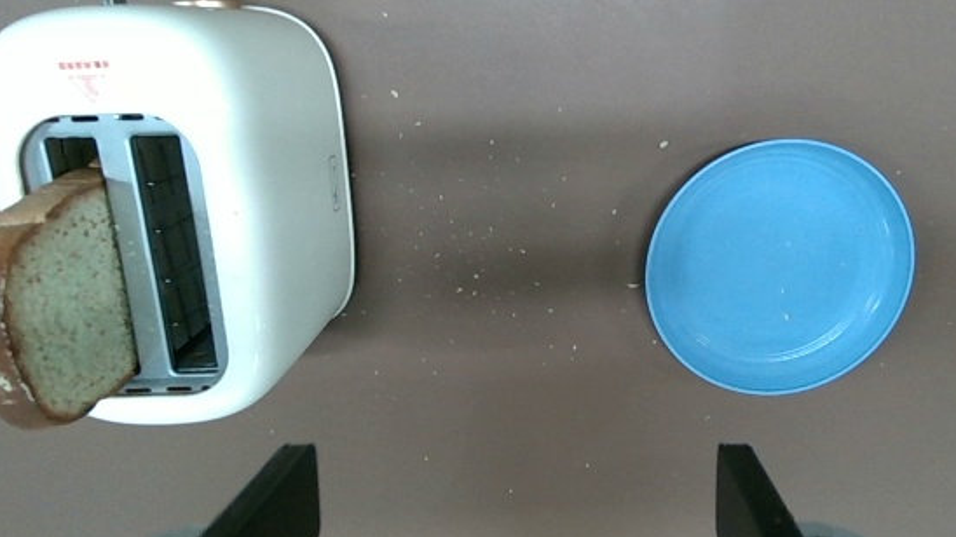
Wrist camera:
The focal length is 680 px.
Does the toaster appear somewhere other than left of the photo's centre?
no
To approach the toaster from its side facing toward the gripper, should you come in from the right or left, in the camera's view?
right
